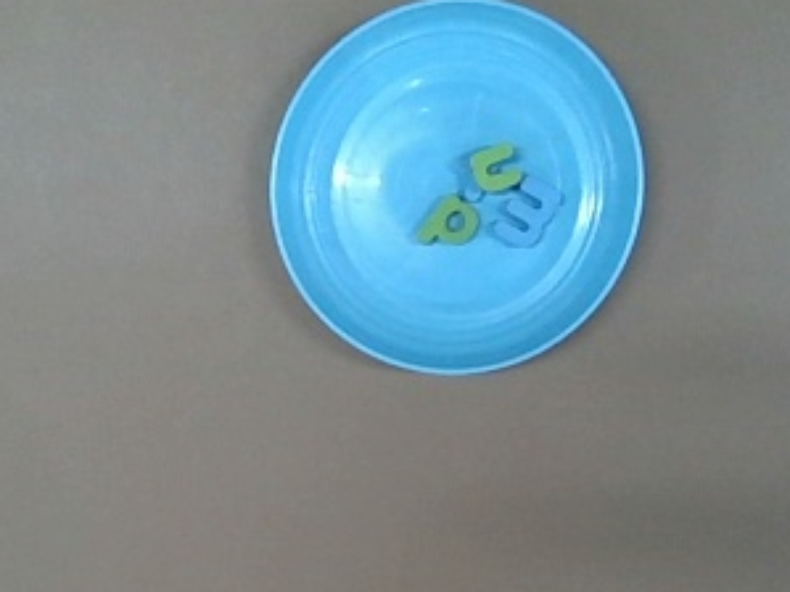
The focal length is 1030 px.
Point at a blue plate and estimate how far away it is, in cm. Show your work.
Location: (350, 289)
Opposite edges: (270, 186), (643, 186)
Size in the image = 643 − 270 = 373 px
Physical size ≈ 20.0 cm
Distance from the camera = focal length × physical size / size in the image = 1030 × 20.0 / 373 = 55.2 cm
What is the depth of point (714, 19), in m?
0.548
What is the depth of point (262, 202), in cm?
58.5
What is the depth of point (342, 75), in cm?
55.4
